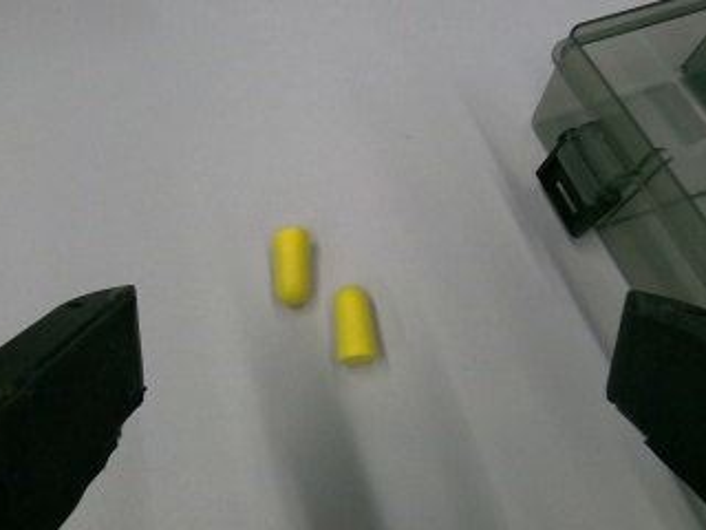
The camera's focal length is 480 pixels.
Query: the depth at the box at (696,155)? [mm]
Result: 135
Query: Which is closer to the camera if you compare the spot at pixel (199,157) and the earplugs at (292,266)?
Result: earplugs at (292,266)
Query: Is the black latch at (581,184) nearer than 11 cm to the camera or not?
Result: no
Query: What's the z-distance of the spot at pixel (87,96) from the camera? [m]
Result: 0.199
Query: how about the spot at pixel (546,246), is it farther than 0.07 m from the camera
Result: yes
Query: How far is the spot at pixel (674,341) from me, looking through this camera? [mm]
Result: 76
